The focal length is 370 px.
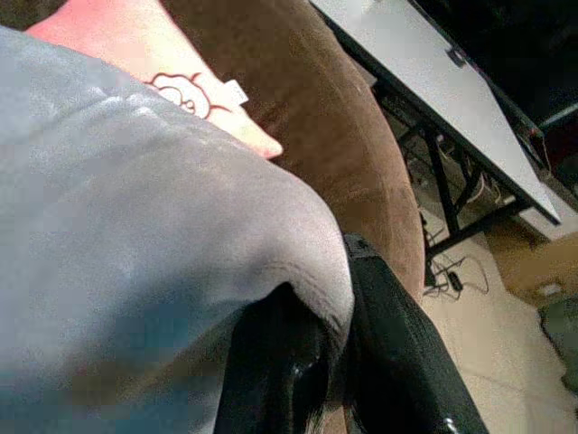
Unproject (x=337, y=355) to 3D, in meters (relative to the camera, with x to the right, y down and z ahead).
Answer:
(0.009, 0.025, 0.064)

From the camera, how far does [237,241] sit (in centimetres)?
6.7

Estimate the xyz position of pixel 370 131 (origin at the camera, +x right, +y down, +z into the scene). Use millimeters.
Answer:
(110, -110, 491)

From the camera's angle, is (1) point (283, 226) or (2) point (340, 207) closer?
(1) point (283, 226)

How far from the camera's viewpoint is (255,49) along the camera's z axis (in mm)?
474

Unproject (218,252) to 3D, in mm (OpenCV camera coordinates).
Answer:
(-13, 7, 68)

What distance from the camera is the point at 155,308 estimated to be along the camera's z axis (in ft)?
0.24

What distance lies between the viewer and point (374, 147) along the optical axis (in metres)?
0.48

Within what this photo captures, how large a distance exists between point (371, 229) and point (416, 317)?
1.275 feet

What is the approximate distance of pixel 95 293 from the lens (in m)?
0.08

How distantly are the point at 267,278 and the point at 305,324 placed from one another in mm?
10

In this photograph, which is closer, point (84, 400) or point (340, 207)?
point (84, 400)

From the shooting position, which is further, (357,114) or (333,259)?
(357,114)

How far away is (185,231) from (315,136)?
41.7 centimetres

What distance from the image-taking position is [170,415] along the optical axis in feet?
0.26

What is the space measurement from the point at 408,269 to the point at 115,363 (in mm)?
411

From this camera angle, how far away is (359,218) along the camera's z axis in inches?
17.74

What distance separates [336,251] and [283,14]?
0.49 metres

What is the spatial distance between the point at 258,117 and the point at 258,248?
434mm

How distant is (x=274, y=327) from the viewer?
0.06 meters

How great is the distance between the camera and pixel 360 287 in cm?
6.6
